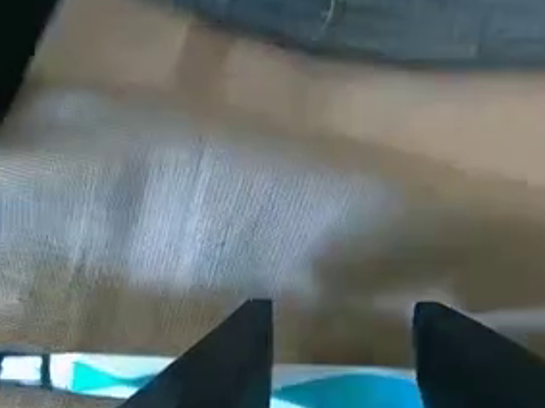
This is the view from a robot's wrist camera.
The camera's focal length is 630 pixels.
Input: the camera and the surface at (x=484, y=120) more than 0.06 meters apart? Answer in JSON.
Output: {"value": true}
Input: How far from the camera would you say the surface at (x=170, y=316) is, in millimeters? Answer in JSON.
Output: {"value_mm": 120}
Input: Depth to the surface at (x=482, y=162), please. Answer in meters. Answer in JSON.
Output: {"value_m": 0.134}
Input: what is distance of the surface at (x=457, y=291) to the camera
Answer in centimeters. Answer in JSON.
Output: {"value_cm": 12.1}
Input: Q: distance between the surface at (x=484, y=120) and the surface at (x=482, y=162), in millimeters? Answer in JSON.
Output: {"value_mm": 9}
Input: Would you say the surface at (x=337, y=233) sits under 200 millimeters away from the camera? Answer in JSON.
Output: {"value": true}
